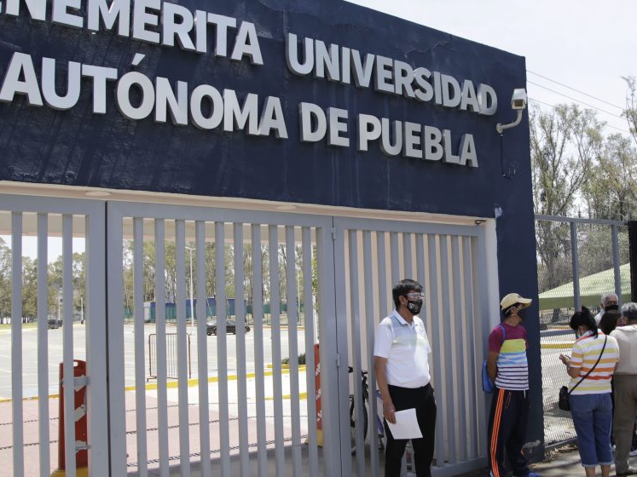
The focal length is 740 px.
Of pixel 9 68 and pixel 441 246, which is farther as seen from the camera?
pixel 441 246

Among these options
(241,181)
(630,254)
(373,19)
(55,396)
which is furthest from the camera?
(55,396)

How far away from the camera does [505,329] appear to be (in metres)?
6.22

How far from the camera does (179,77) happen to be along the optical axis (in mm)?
5346

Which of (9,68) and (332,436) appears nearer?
(9,68)

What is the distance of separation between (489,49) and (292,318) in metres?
3.68

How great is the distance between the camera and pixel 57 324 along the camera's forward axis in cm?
4339

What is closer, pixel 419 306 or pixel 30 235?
pixel 419 306

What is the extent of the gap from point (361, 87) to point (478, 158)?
5.08 feet

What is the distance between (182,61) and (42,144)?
1.20m

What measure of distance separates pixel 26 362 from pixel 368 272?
21.5m

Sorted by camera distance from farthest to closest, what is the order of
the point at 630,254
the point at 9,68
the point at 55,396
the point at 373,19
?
the point at 55,396, the point at 630,254, the point at 373,19, the point at 9,68

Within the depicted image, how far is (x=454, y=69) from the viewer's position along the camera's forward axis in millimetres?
7209

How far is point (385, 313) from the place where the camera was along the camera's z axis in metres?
7.12

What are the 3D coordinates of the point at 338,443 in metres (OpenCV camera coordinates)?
(0.17, 1.68, 6.07)

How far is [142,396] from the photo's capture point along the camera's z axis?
493 cm

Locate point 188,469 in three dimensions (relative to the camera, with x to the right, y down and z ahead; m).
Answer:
(-0.90, 1.61, 5.24)

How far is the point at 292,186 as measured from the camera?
19.2 ft

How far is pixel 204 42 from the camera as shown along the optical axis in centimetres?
543

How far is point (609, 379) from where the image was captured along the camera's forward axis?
5921 millimetres

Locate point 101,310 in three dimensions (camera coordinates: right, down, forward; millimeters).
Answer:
(-1410, 468, 4917)

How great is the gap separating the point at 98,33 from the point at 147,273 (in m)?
40.3

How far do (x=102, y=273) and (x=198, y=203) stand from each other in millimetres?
947
